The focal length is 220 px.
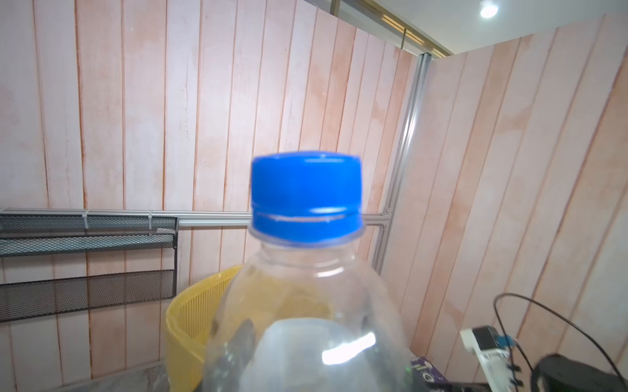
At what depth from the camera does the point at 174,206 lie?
0.552 metres

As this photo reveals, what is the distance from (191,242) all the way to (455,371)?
879mm

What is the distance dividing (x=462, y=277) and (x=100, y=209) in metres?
0.981

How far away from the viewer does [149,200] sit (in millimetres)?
522

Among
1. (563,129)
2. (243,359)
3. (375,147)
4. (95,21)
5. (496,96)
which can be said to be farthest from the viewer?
(375,147)

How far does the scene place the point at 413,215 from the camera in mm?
831

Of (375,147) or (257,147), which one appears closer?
(257,147)

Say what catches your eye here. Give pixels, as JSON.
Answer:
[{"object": "blue cap", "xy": [306, 189]}]

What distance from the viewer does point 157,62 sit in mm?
479

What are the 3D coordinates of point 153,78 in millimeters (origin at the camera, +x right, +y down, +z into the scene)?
(-336, -253, 480)

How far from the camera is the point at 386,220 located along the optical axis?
0.888 metres

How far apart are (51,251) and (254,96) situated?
49.1cm

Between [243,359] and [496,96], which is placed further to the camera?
[496,96]

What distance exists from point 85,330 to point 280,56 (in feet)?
2.601

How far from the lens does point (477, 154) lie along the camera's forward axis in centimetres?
66.2

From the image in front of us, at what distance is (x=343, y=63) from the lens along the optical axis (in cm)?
68.2

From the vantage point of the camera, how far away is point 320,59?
25.56 inches

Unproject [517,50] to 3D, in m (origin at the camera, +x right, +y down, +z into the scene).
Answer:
(0.561, -0.380, 0.587)
